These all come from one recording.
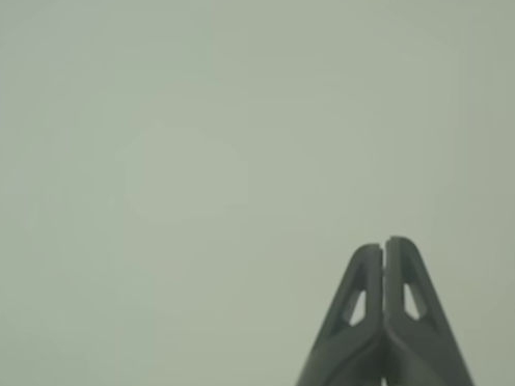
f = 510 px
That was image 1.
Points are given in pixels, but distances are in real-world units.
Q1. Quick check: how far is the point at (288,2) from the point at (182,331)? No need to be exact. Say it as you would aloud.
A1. fifty centimetres

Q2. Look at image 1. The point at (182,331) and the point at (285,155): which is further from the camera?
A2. the point at (182,331)

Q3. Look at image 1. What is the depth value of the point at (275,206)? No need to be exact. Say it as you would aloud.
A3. seventy-one centimetres

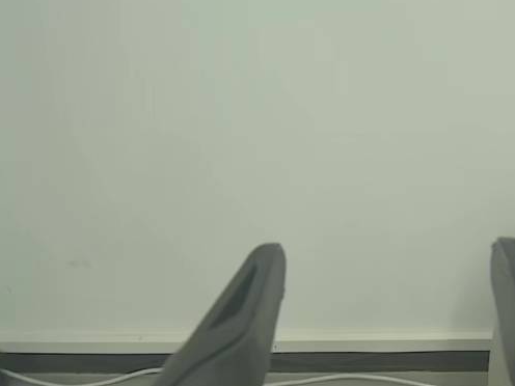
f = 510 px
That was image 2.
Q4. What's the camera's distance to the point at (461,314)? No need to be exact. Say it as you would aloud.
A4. sixty-eight centimetres

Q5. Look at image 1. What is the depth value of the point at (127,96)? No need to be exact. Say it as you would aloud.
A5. sixty-seven centimetres

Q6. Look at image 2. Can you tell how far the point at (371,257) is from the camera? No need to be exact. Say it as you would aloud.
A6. sixty-seven centimetres

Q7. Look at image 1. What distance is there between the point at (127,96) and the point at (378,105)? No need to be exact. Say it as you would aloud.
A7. thirty centimetres

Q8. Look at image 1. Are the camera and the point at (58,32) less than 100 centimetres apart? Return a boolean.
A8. true

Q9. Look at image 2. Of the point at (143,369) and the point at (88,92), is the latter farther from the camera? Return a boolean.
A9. false

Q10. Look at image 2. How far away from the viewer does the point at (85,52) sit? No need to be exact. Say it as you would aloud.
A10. sixty-three centimetres

